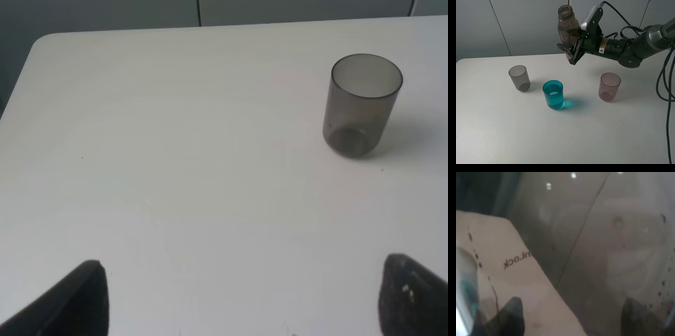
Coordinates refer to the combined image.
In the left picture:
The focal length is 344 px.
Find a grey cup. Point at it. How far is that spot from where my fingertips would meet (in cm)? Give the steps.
Where the fingertips would meet: at (239, 269), depth ≈ 11.7 cm
Grey cup: at (362, 106), depth ≈ 38.9 cm
Forward = object depth − fingertip depth = 38.9 − 11.7 = 27.2 cm
Right of the fingertips ≈ 15.1 cm
Down from the fingertips ≈ -9.2 cm
Total distance = √(forward² + right² + down²) = √(27.2² + 15.1² + (-9.2)²) = 32.4 cm
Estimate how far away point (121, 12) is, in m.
0.80
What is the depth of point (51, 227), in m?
0.41
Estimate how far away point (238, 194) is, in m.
0.43
